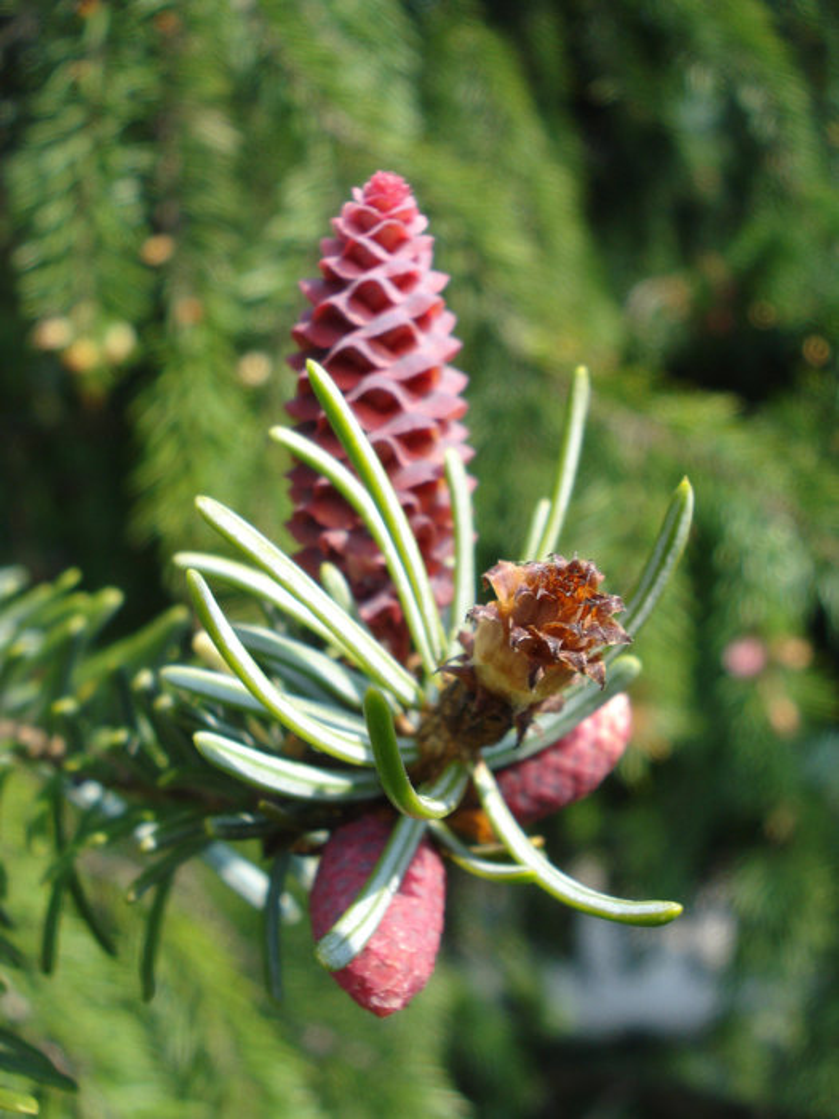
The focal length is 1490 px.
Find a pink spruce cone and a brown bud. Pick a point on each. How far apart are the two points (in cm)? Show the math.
Pink spruce cone: at (384, 392), depth ≈ 9.5 cm
Brown bud: at (542, 629), depth ≈ 8.3 cm
Gap across the image ≈ 1.7 cm
Depth gap = 9.5 - 8.3 = 1.2 cm
Total distance = sqrt(gap across the image^2 + depth gap^2) = sqrt(1.7^2 + 1.2^2) = 2.1 cm
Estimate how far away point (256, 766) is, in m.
0.084
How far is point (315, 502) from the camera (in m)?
0.097
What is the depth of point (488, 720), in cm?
9.0
